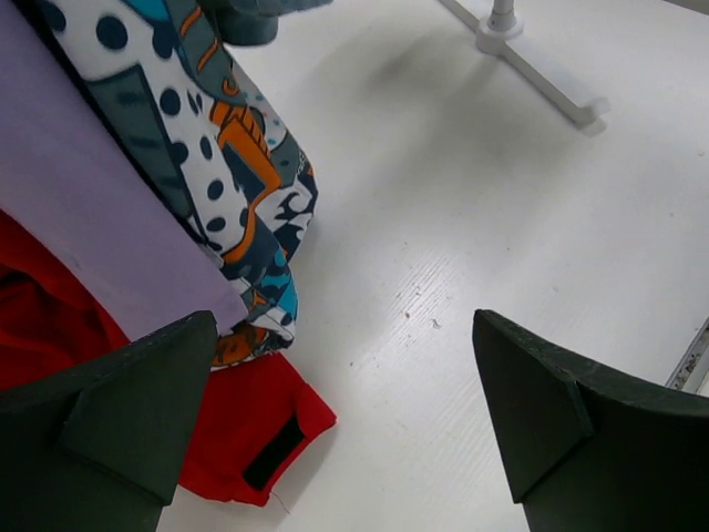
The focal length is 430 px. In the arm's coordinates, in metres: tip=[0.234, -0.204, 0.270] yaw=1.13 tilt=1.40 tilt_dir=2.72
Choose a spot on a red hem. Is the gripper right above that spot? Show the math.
Red hem: at (238, 432)
Going straight down, the gripper lands at: (388, 436)
Error right in the picture ~ -0.118 m
Error up in the picture ~ -0.001 m
Picture right, in the arm's axes = (cos(yaw), sin(yaw)) = (cos(1.13), sin(1.13)) = (0.427, 0.904)
Picture up, in the arm's axes = (-sin(yaw), cos(yaw)) = (-0.904, 0.427)
Move = error right * picture right + error up * picture up = -0.118 * (0.427, 0.904) + (-0.001) * (-0.904, 0.427) = (-0.049, -0.107) m
Target = tip + move = (0.234, -0.204) + (-0.049, -0.107) = (0.185, -0.311) m
Length of the move = sqrt((-0.049)**2 + (-0.107)**2) = 0.118 m
Lined up (within 0.02 m)? 0.118 >= 0.02, so no
